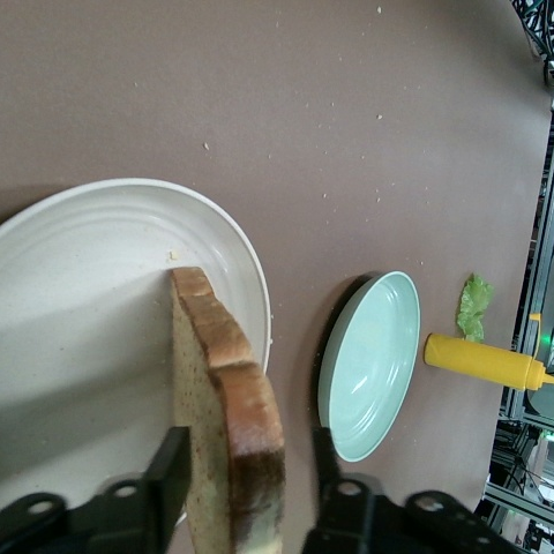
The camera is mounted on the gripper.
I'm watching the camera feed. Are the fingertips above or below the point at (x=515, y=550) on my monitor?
above
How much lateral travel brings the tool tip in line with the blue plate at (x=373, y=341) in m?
right 0.115 metres
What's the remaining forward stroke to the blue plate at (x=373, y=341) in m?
around 0.329 metres
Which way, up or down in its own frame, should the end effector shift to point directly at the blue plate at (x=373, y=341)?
down
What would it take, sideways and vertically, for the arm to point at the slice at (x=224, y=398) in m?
left 0.007 metres, up 0.026 metres
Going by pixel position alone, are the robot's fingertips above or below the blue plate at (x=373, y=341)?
below
